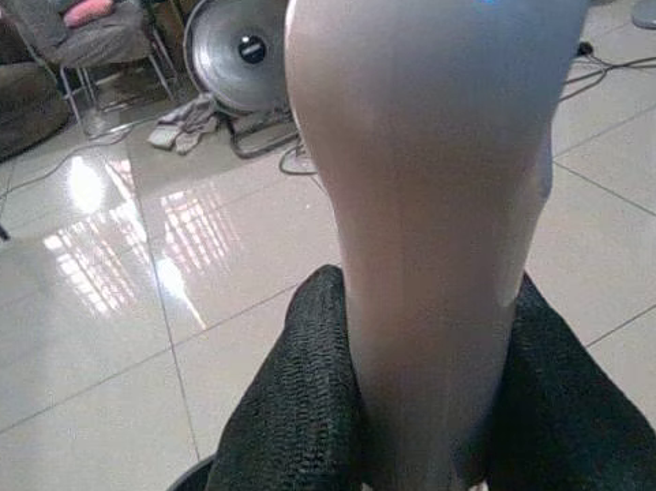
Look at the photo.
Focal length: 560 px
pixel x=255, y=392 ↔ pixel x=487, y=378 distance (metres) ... 0.03
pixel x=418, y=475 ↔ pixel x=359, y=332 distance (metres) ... 0.02
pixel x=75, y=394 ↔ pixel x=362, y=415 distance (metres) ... 1.29
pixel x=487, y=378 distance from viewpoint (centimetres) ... 7
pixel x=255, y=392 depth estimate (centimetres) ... 7
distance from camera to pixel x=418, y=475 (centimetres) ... 7
